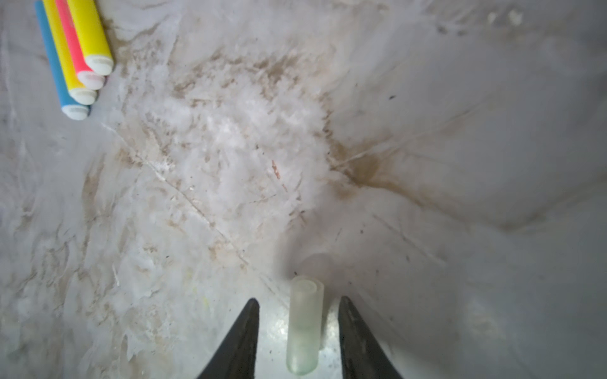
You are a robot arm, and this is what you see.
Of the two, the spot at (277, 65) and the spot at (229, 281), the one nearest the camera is the spot at (277, 65).
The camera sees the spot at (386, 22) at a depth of 8cm.
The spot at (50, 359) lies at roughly 26cm from the camera.
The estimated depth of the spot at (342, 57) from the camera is 9cm.
